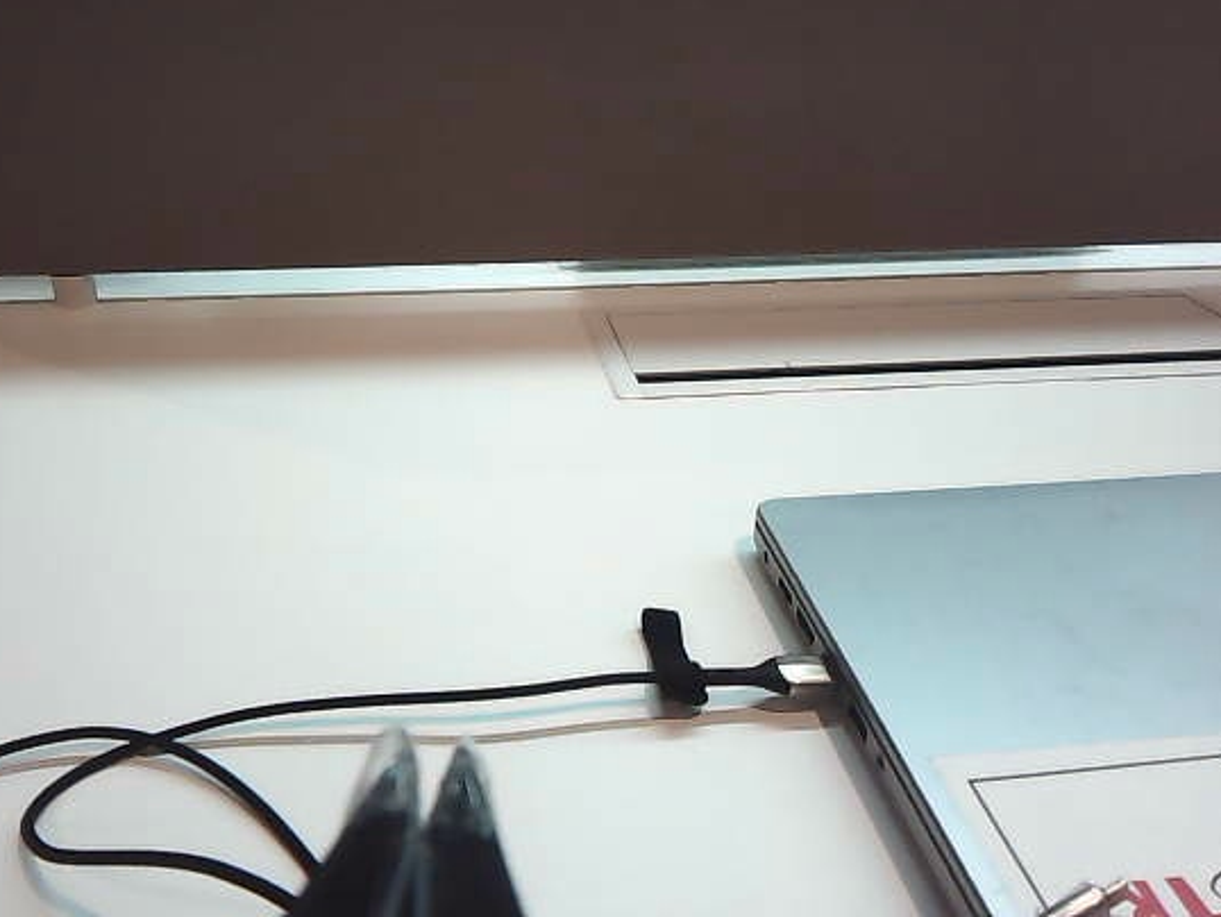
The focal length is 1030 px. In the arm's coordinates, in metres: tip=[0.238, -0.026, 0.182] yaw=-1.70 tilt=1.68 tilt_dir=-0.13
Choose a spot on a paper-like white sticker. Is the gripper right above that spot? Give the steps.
Paper-like white sticker: at (1142, 813)
Going straight down, the gripper lands: below the picture
Offset right in the picture ≈ 0.166 m
Offset up in the picture ≈ 0.134 m
Picture right, in the arm's axes = (cos(yaw), sin(yaw)) = (cos(-1.70), sin(-1.70)) = (-0.129, -0.992)
Picture up, in the arm's axes = (-sin(yaw), cos(yaw)) = (0.992, -0.129)
Move = offset right · picture right + offset up · picture up = 0.166 · (-0.129, -0.992) + 0.134 · (0.992, -0.129) = (0.112, -0.182) m
Goal = tip + move = (0.238, -0.026) + (0.112, -0.182) = (0.350, -0.208) m
Length of the move = √(0.112² + (-0.182)²) = 0.214 m
Lined up (within 0.02 m)? 0.214 ≥ 0.02, so no
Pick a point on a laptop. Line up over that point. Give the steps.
Laptop: at (1022, 638)
Going straight down, the gripper lands: below the picture
Offset right in the picture ≈ 0.163 m
Offset up in the picture ≈ 0.202 m
Picture right, in the arm's axes = (cos(yaw), sin(yaw)) = (cos(-1.70), sin(-1.70)) = (-0.129, -0.992)
Picture up, in the arm's axes = (-sin(yaw), cos(yaw)) = (0.992, -0.129)
Move = offset right · picture right + offset up · picture up = 0.163 · (-0.129, -0.992) + 0.202 · (0.992, -0.129) = (0.179, -0.188) m
Goal = tip + move = (0.238, -0.026) + (0.179, -0.188) = (0.417, -0.214) m
Length of the move = √(0.179² + (-0.188)²) = 0.260 m
Lined up already (within 0.02 m)? 0.260 ≥ 0.02, so no
